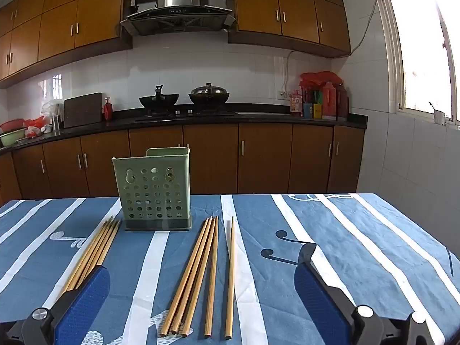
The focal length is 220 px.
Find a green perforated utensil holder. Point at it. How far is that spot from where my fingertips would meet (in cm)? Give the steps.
Where the fingertips would meet: at (204, 263), depth ≈ 12.9 cm
Green perforated utensil holder: at (155, 191), depth ≈ 36.8 cm
Forward = object depth − fingertip depth = 36.8 − 12.9 = 23.9 cm
Right of the fingertips ≈ -8.1 cm
Down from the fingertips ≈ -5.3 cm
Total distance = √(forward² + right² + down²) = √(23.9² + (-8.1)² + (-5.3)²) = 25.8 cm
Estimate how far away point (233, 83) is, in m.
1.769
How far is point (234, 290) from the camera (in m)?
0.263
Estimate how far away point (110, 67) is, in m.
1.626
